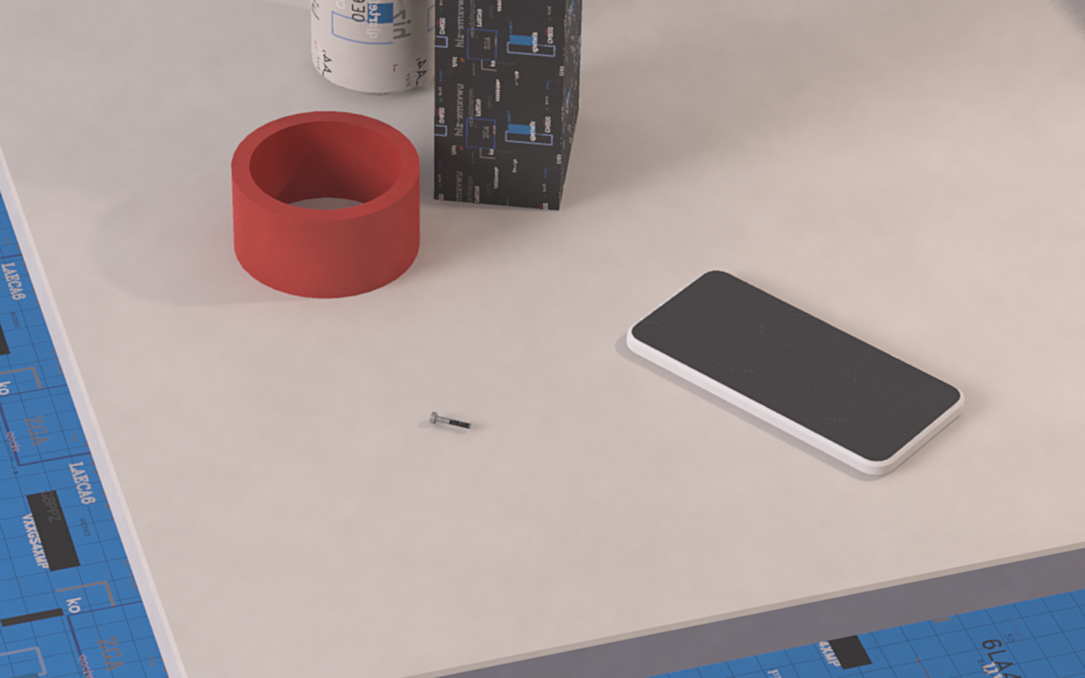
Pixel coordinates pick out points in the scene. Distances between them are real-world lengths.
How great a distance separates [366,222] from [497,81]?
0.339 feet

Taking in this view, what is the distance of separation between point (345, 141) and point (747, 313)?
227mm

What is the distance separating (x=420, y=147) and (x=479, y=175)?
0.201ft

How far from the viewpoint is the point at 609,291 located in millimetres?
1914

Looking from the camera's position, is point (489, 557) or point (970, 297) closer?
point (489, 557)

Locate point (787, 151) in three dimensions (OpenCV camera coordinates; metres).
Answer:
(0.129, -0.098, 2.012)

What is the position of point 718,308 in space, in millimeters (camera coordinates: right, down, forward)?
(87, -15, 1891)

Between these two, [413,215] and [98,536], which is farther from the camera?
[98,536]

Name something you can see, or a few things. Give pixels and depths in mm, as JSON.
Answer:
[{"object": "phone", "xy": [796, 371], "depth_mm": 1853}]

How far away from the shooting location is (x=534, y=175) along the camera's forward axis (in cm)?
195.3

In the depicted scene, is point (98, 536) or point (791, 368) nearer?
point (791, 368)

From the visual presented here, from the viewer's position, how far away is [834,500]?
5.877 feet

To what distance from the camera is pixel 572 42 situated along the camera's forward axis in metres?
1.953

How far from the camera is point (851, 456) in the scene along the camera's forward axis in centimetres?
180.6

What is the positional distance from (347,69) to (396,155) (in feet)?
0.392

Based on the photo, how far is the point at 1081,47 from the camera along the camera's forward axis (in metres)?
2.095

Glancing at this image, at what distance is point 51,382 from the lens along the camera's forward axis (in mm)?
3144

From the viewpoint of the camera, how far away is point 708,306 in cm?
189.2
